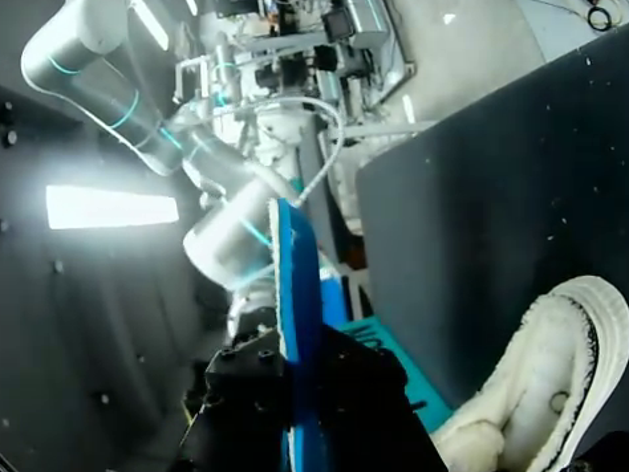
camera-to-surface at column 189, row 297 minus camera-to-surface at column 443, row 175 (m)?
4.30

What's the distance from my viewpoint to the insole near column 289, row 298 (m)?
0.09

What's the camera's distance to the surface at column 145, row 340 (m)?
3.21

